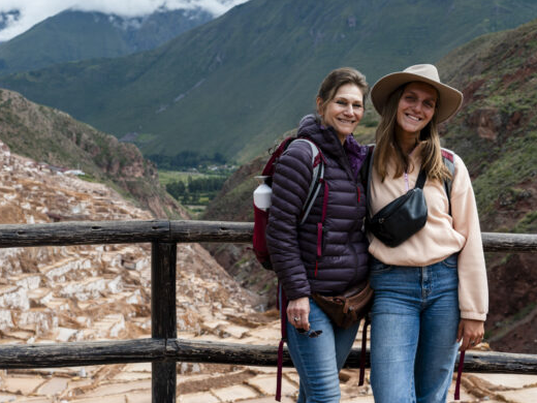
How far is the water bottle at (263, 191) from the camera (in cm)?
257.2
